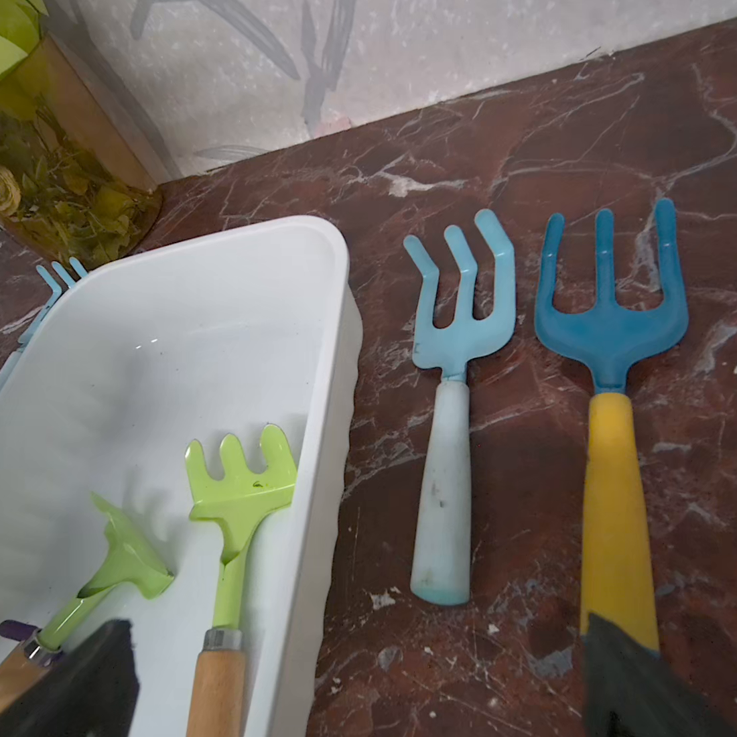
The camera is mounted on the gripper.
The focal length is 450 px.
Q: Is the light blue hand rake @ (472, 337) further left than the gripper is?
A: No
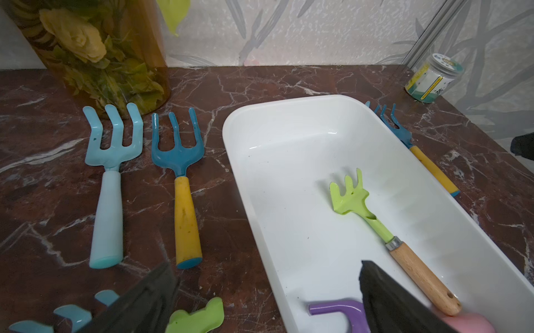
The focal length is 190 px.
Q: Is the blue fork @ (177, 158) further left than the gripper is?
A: Yes
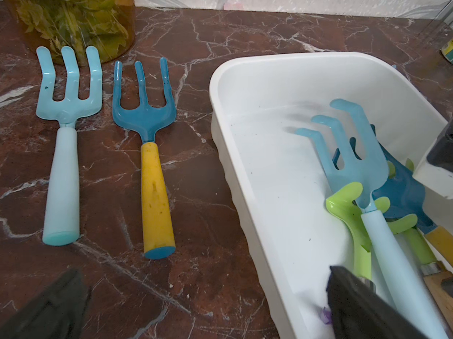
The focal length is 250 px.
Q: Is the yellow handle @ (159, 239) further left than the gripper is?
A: Yes
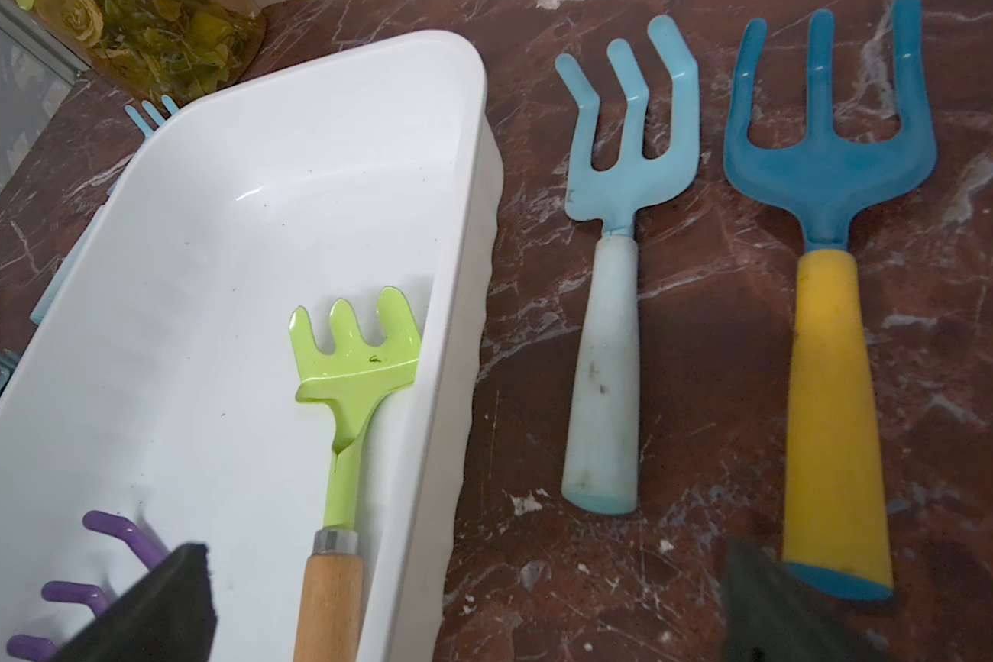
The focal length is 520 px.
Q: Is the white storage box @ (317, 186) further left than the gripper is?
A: Yes
